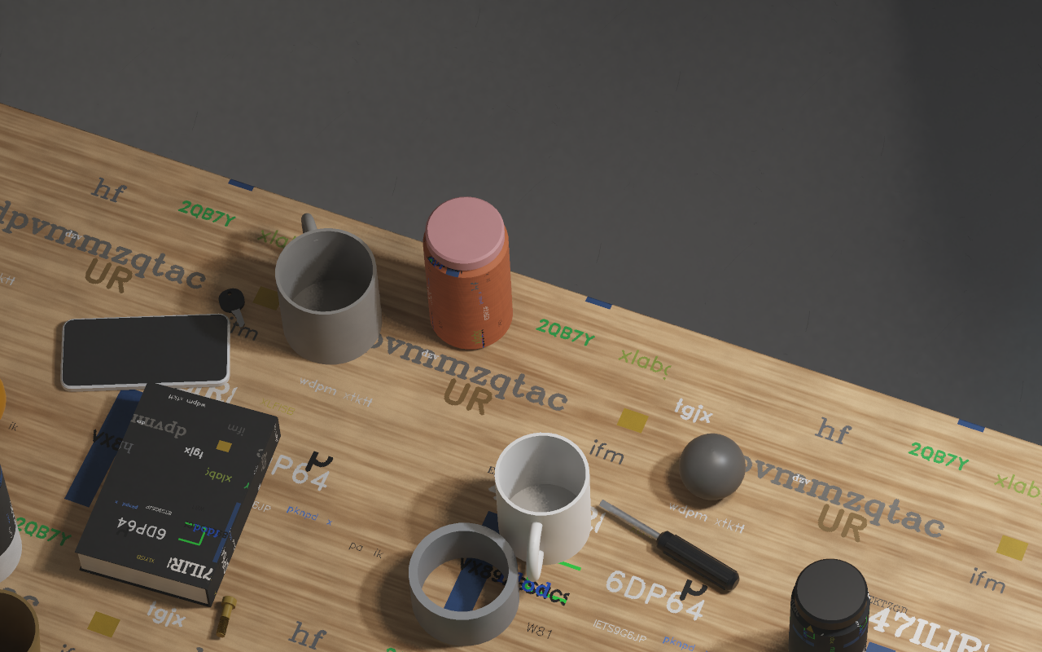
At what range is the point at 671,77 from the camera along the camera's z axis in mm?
4801

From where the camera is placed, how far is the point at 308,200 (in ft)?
15.52

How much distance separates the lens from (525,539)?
3.54 m

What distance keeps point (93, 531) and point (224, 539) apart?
112 mm

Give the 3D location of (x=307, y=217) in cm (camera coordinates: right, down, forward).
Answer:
(-18.6, -9.4, 367.5)

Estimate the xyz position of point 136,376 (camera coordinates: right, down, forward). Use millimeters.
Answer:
(-334, 43, 3672)

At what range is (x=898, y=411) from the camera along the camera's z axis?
143.34 inches

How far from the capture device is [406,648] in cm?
353.8

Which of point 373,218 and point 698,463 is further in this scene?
point 373,218

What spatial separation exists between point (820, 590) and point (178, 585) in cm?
54.7

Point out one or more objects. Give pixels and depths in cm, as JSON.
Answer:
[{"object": "bolt", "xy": [225, 614], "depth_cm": 354.8}, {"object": "book", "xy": [178, 494], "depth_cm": 358.2}]

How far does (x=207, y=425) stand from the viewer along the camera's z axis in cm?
361.6

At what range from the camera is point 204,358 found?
367.9cm

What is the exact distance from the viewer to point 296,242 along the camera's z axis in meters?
3.65

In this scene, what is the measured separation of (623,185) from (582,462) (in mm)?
1228

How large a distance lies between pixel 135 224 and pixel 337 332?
0.799ft

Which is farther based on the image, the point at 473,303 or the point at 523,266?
the point at 523,266
